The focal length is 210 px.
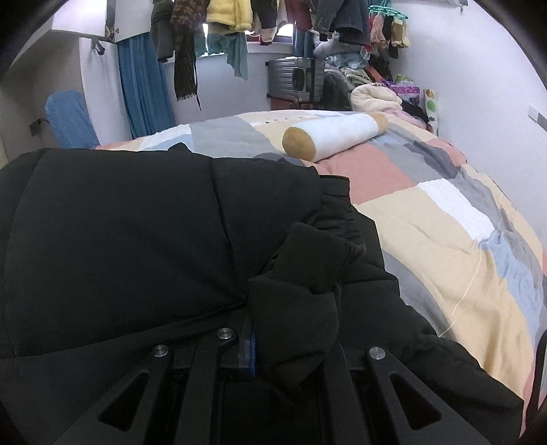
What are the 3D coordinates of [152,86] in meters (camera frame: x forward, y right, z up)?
(1.236, -1.024, 1.318)

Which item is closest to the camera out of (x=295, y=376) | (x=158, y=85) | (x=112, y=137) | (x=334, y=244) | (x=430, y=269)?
(x=295, y=376)

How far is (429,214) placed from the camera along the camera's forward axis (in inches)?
10.71

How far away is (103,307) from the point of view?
0.224 ft

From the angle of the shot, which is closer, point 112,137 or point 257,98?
point 112,137

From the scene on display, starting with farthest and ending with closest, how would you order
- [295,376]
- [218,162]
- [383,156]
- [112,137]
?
1. [112,137]
2. [383,156]
3. [218,162]
4. [295,376]

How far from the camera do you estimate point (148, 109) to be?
1.356 metres

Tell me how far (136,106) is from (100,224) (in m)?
1.989

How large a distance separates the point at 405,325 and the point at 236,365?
3.77 inches

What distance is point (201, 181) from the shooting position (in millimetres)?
104

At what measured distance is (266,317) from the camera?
0.256 feet

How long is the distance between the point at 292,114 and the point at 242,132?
260 mm

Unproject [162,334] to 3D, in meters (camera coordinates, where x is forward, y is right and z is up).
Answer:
(0.077, -0.048, -0.042)

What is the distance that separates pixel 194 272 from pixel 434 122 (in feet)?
6.159

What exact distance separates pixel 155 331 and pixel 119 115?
75.09 inches

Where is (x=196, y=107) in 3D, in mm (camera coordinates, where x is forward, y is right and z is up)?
(1646, -722, 1267)

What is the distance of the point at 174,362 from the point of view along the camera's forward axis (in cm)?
6.3

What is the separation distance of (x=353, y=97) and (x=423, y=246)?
164.0cm

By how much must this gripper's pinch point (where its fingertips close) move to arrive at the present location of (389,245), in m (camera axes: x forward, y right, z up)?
(0.092, 0.142, 0.027)

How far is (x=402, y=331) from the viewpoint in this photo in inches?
3.65

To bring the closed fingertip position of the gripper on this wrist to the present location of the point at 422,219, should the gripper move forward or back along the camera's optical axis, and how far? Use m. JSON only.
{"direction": "forward", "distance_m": 0.131}

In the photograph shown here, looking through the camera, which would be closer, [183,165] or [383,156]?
[183,165]

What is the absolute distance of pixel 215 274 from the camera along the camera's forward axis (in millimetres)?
95

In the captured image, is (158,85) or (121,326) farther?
(158,85)

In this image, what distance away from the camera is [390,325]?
0.095m

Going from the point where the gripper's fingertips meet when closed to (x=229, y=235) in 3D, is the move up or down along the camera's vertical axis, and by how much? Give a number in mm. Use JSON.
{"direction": "up", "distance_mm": 37}

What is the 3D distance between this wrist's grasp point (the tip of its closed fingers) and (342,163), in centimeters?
31.3
